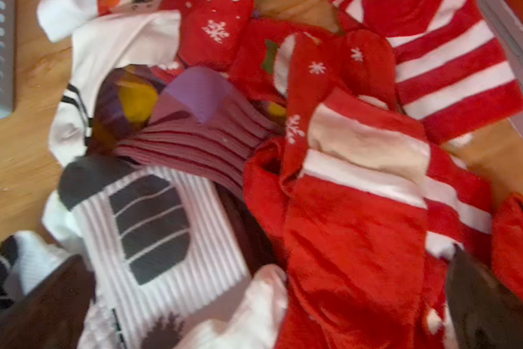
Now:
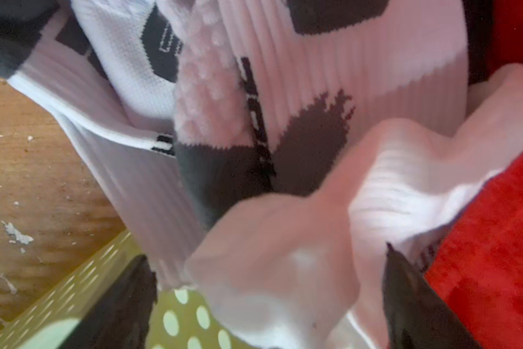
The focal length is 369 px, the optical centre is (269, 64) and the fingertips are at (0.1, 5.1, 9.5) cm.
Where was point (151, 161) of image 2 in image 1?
out of view
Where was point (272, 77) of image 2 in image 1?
[128, 315]
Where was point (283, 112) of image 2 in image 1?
[137, 337]
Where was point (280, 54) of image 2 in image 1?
[131, 300]
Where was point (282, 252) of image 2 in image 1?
out of view
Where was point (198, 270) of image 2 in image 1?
out of view
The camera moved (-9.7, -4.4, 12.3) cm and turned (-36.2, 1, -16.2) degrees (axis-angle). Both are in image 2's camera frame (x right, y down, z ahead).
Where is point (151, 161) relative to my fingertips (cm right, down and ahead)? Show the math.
In image 1: out of view, so can't triangulate
Depth by eye ≈ 17.5 cm
Right of the camera ≈ -5.6 cm
Down from the camera ≈ 4.3 cm
From the fingertips = (right, down, depth) - fingertips = (-5.6, 4.3, 17.5) - (0.1, 5.1, 9.5) = (-5.7, -0.8, 8.0) cm
Is that point where the fingertips would close? no
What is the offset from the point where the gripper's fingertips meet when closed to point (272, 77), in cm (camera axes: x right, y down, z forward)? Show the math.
In image 1: (128, 315)
Lens distortion: small
With the camera's turn undone = (128, 315) rotated by (36.2, -1, 16.2) degrees = (117, 14)
Disparity in x = 117 - 272 = -155 px
Pixels from centre = 117 - 269 = -152 px
Depth = (focal length · move right - pixels from centre · move ahead) / disparity = (369 · (-9.7) - (-152) · 12.3) / (-155) = (-3579.3 - (-1869.6)) / (-155) = -1709.7 / (-155) = 11.0 cm
Right of the camera = (x - centre x) · depth / focal length = (272 - 269) · 11.0 / 369 = 0.1 cm
Down from the camera = (y - centre y) · depth / focal length = (77 - 64) · 11.0 / 369 = 0.4 cm
From the fingertips = (right, down, depth) - fingertips = (0.1, 0.4, 11.0) - (0.1, 5.1, 9.5) = (0.0, -4.7, 1.5) cm
Is that point where the fingertips would close? no
